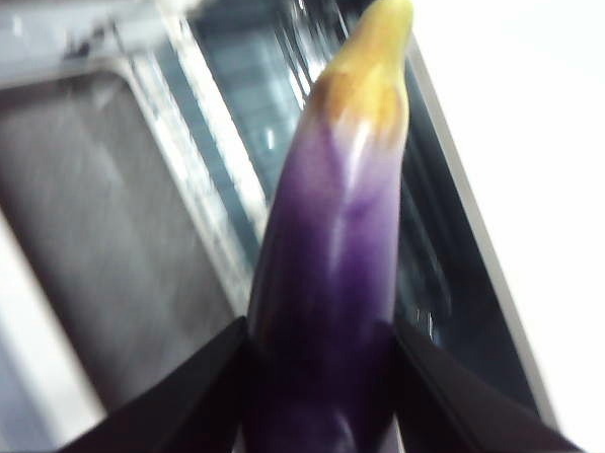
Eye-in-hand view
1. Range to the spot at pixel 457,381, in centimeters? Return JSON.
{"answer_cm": 8.4}
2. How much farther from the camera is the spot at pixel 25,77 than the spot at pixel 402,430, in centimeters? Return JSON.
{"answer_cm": 16.2}
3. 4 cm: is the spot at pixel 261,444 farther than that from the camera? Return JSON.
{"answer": true}
